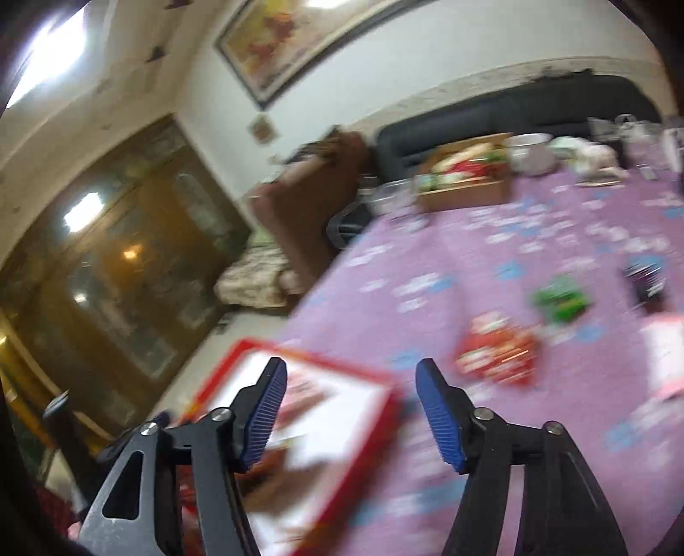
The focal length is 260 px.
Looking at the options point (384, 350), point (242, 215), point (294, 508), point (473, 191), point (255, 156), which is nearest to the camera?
point (294, 508)

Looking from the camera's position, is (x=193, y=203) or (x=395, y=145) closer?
(x=395, y=145)

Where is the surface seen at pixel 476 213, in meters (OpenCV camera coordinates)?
(0.195, -0.124, 0.356)

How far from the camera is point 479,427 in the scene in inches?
2.62

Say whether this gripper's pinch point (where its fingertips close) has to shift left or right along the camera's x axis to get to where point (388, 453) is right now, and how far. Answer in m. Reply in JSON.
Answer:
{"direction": "right", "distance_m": 0.029}

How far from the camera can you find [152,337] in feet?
7.490

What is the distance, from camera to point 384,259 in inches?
15.10

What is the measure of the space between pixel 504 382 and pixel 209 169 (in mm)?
3598

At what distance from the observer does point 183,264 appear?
8.469 ft

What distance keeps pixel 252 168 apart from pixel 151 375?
258.0 centimetres

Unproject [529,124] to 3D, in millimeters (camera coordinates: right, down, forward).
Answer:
(877, -825, 848)

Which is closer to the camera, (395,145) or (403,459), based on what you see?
(403,459)

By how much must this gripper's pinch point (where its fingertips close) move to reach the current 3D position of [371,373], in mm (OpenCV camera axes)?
(17, 26, 71)

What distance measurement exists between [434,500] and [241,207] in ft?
11.625

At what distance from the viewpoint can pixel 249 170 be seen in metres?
2.576

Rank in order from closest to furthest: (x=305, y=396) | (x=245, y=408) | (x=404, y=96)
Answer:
(x=245, y=408) < (x=305, y=396) < (x=404, y=96)

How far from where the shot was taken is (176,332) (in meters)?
2.502

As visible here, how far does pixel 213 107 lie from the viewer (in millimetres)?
2038

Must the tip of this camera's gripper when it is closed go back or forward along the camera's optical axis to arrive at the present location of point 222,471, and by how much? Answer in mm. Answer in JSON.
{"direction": "back", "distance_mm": 78}

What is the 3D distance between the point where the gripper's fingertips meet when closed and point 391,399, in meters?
0.080

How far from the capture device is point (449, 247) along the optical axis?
0.327 m

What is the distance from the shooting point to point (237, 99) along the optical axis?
6.108 feet

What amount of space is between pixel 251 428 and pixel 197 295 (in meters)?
3.164

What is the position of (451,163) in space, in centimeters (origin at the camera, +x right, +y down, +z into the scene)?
(23.2, -29.7, 51.2)

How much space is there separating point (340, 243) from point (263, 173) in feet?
5.791

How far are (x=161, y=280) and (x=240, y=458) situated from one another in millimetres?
3106

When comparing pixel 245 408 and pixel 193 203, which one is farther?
pixel 193 203
